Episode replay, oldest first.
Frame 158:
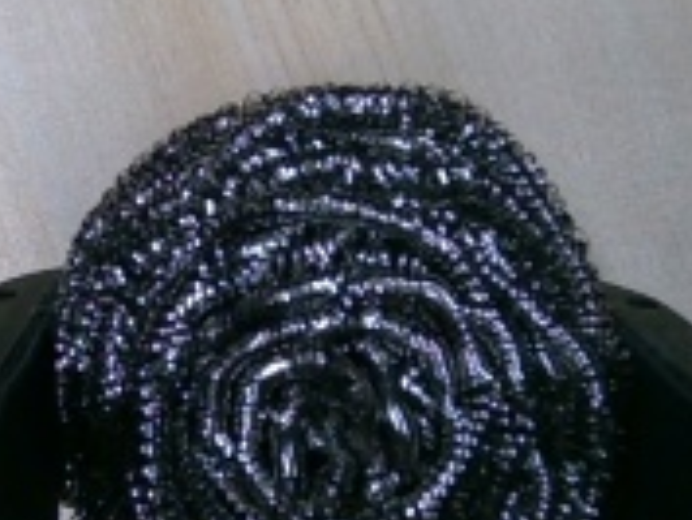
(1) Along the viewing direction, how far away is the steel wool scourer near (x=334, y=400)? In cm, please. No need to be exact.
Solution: 6 centimetres
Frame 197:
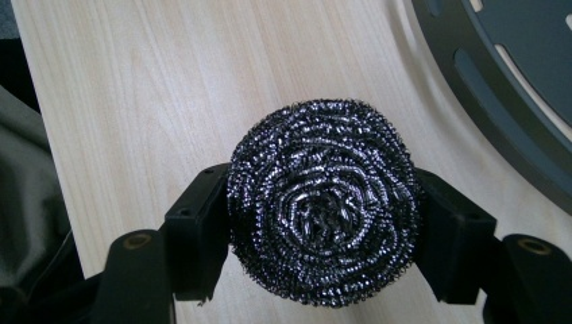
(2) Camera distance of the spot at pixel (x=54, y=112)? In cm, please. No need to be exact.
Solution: 18 centimetres
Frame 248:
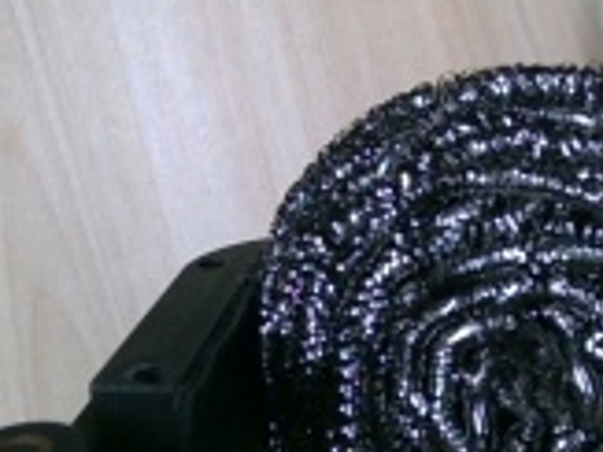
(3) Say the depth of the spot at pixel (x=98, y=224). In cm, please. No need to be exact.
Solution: 22 centimetres
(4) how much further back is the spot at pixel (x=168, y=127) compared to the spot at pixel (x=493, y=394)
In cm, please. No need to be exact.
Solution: 15 centimetres
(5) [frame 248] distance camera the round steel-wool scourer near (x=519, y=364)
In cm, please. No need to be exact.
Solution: 6 centimetres
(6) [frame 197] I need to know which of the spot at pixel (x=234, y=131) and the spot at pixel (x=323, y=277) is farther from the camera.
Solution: the spot at pixel (x=234, y=131)
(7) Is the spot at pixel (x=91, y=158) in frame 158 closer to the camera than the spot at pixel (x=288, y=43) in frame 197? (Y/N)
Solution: Y
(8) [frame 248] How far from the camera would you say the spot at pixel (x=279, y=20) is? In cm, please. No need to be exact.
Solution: 21 centimetres
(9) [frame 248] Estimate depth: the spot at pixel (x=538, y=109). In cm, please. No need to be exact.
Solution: 7 centimetres
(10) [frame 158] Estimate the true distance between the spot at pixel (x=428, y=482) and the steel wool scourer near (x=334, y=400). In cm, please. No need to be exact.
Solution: 1 centimetre
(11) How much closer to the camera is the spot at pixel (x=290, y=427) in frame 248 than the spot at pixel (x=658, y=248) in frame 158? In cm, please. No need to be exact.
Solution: 5 centimetres
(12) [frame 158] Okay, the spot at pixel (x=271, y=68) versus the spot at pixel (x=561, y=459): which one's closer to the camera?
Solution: the spot at pixel (x=561, y=459)
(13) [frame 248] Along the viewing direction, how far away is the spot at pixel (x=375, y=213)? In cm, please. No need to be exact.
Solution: 7 centimetres
